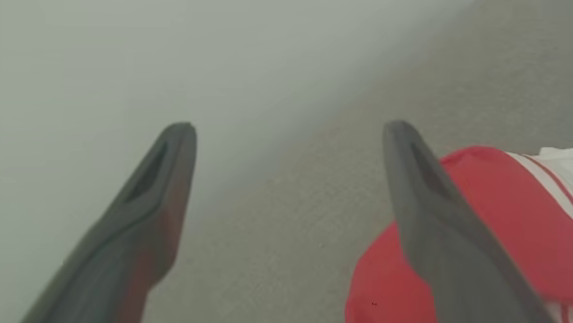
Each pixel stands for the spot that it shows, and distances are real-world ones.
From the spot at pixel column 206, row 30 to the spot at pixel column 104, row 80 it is 4.8 in.
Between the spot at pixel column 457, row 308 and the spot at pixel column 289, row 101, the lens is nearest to the spot at pixel column 457, row 308.
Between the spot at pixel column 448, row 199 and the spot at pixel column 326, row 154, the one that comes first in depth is the spot at pixel column 448, row 199.
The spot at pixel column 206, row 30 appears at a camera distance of 20.9 in.
